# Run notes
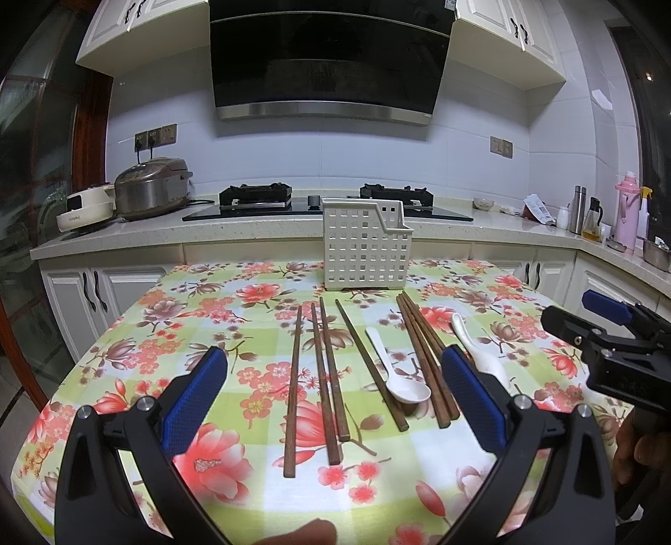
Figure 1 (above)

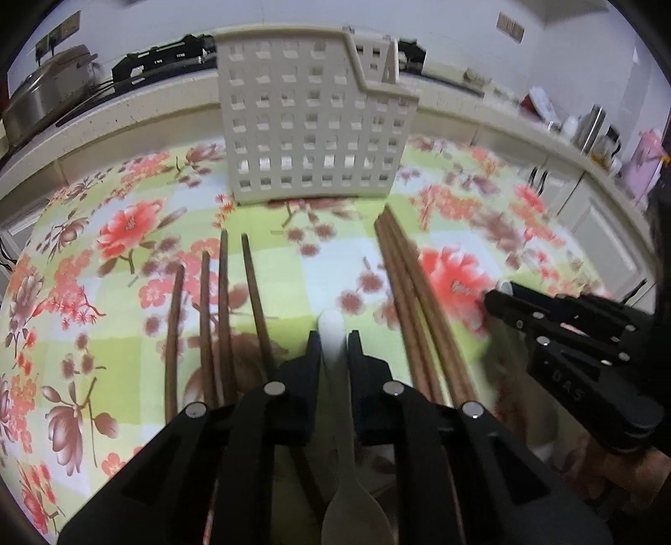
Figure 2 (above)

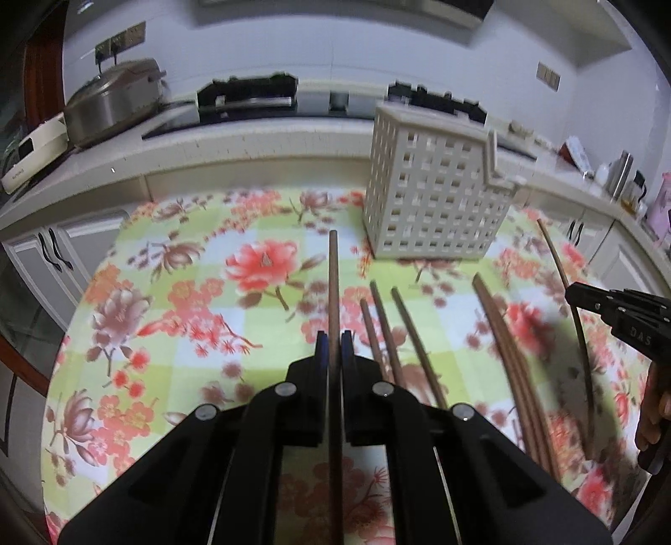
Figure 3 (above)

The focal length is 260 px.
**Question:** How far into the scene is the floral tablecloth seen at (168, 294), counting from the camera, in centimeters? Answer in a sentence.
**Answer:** Along the camera's viewing axis, the floral tablecloth seen at (168, 294) is 21.7 centimeters out.

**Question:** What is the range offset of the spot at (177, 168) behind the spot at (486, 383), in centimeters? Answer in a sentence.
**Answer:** The depth of the spot at (177, 168) exceeds that of the spot at (486, 383) by 12.9 centimeters.

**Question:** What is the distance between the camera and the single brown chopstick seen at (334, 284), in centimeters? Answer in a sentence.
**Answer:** In camera coordinates, the single brown chopstick seen at (334, 284) has a depth of 15.5 centimeters.

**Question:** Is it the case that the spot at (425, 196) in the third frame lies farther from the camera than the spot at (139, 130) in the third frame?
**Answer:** nope

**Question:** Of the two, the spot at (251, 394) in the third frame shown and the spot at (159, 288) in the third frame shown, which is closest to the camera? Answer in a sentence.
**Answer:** Between the spot at (251, 394) in the third frame shown and the spot at (159, 288) in the third frame shown, the one more in the foreground is the spot at (251, 394) in the third frame shown.

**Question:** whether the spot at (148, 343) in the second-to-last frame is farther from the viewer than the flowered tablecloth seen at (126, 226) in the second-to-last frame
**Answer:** nope

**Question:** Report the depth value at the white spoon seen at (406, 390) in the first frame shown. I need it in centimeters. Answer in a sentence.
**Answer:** The camera's distance to the white spoon seen at (406, 390) in the first frame shown comes out to 20.7 centimeters.

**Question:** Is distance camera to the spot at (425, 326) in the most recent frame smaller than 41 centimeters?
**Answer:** yep

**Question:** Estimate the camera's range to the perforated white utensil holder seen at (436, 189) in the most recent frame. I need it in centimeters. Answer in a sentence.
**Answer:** The z-distance from the camera to the perforated white utensil holder seen at (436, 189) in the most recent frame is 20.8 centimeters.

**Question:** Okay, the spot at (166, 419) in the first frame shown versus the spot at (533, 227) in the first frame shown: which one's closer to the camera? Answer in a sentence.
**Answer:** Of the spot at (166, 419) in the first frame shown and the spot at (533, 227) in the first frame shown, nearest the camera position is the spot at (166, 419) in the first frame shown.

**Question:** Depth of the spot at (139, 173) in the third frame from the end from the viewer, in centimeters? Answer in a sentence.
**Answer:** Seen from the camera, the spot at (139, 173) in the third frame from the end lies at a depth of 63.9 centimeters.

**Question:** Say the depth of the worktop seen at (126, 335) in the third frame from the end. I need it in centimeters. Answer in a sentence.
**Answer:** The estimated depth of the worktop seen at (126, 335) in the third frame from the end from the camera is 27.0 centimeters.

